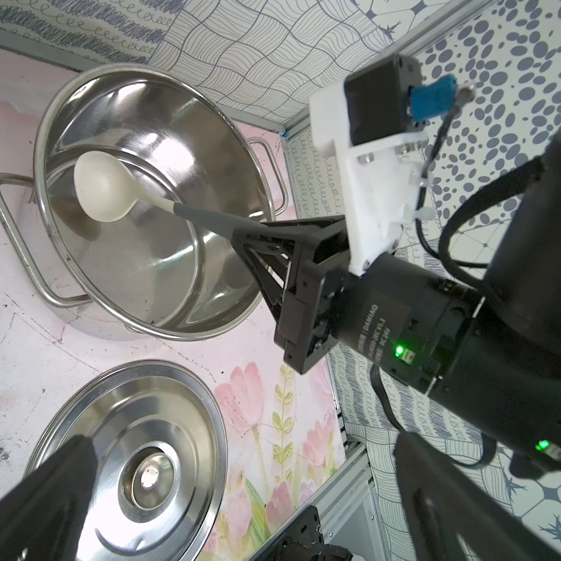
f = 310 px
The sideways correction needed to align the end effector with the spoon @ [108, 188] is 0.162 meters left.
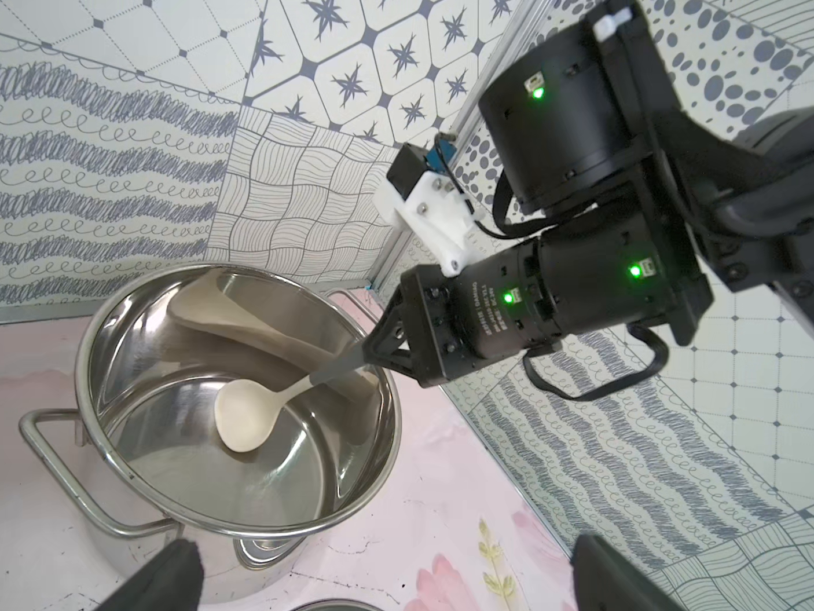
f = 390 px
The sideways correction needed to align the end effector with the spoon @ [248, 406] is 0.161 meters left.
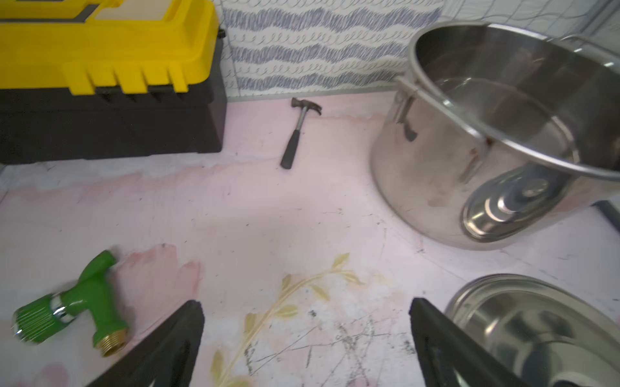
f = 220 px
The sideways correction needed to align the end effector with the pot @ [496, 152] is 0.154 meters right.
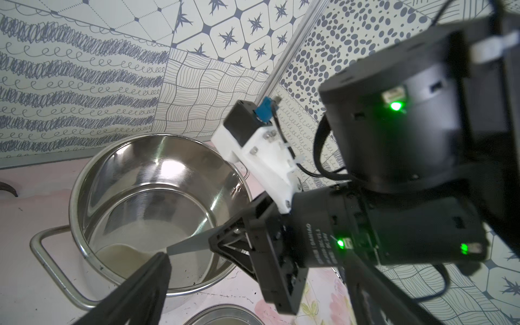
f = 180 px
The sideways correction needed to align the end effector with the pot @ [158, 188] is 0.239 meters left.
